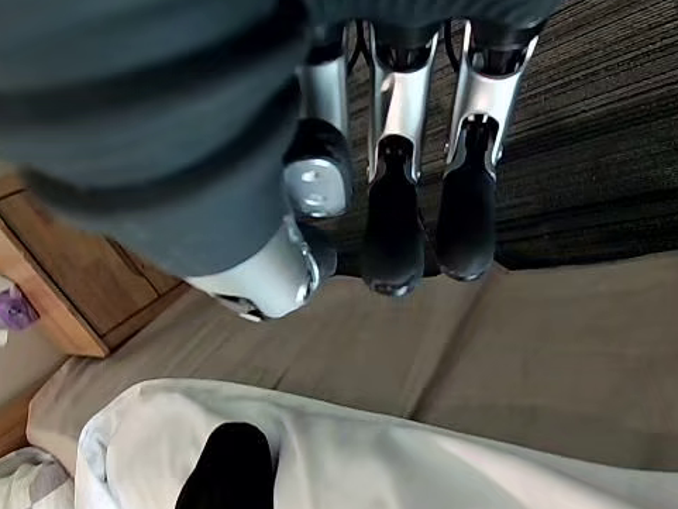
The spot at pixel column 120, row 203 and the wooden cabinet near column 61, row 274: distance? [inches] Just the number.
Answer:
45.7
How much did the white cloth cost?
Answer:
Can't tell from the photo.
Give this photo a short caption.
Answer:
Robot hand above rumpled fabric
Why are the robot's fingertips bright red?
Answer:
They aren't red; they're black.
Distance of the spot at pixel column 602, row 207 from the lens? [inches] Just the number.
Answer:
25.7
